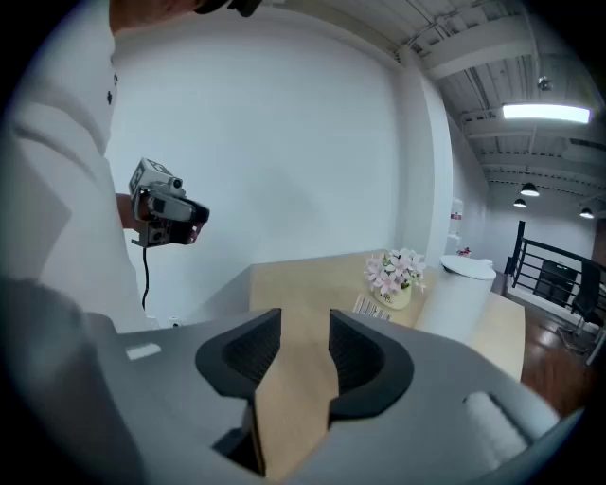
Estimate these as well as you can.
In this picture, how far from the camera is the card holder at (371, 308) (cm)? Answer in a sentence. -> The distance from the camera to the card holder at (371, 308) comes out to 24.8 cm.
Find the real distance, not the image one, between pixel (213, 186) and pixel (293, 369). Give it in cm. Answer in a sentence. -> In the real scene, pixel (213, 186) and pixel (293, 369) are separated by 79.5 cm, point to point.
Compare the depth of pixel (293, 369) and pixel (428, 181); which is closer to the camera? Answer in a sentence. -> Of pixel (293, 369) and pixel (428, 181), the one in front from the camera's view is pixel (293, 369).
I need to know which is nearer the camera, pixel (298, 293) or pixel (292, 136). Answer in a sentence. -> Comparing pixel (298, 293) and pixel (292, 136), the smaller distance from the camera belongs to pixel (298, 293).
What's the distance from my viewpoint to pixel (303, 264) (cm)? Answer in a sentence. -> Pixel (303, 264) has a depth from the camera of 77.5 cm.
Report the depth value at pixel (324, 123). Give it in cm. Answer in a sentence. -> Pixel (324, 123) appears at a camera distance of 70.8 cm.
